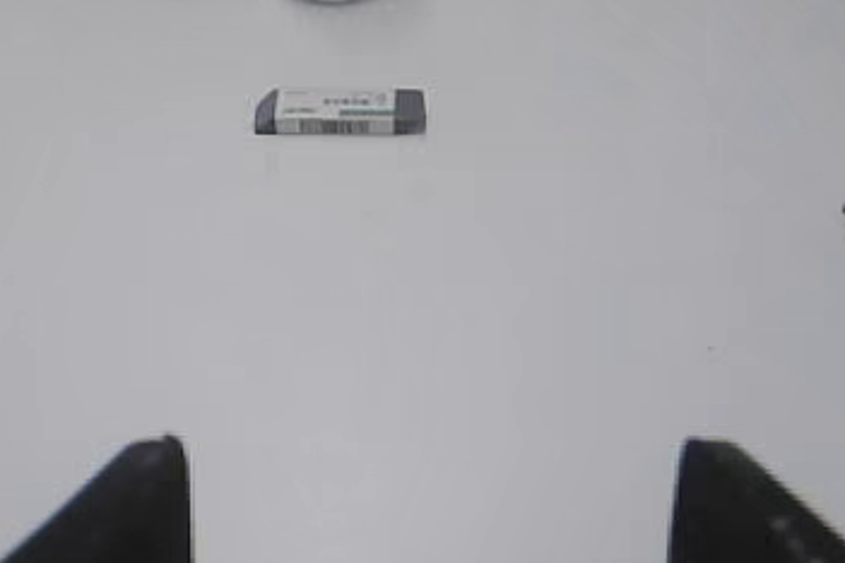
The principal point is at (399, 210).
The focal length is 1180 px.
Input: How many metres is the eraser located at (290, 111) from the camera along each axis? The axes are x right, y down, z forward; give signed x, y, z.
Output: (-0.041, -0.037, 0.447)
